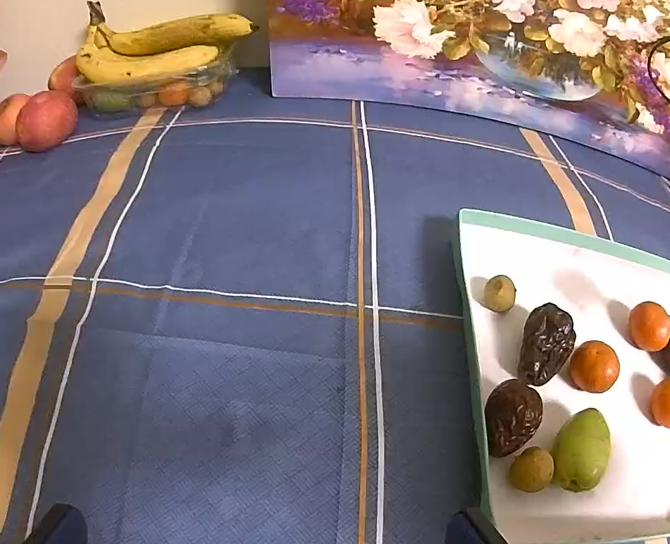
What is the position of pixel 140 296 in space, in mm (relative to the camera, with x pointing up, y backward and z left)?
(-13, -277, 133)

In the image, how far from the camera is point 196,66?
42.5cm

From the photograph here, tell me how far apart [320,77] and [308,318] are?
1.031 ft

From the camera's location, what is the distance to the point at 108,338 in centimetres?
25.4

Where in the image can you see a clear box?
(145, 96)

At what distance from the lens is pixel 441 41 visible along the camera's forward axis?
0.429 m

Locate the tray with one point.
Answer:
[629,476]

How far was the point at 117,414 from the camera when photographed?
0.724 feet

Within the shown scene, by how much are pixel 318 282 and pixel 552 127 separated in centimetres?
39.4

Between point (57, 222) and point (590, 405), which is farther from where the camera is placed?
point (57, 222)

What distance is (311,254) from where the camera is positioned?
312mm

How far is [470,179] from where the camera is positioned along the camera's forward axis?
38.6cm

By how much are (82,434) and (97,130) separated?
373 mm

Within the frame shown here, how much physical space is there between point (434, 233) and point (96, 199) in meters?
0.291

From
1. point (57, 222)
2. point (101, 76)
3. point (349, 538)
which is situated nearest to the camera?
point (349, 538)

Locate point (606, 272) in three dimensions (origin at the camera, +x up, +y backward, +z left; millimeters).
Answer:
(16, -333, -243)

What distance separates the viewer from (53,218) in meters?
0.331

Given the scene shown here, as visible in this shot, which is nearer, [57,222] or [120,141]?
[57,222]

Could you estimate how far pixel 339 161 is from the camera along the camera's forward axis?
1.267 feet
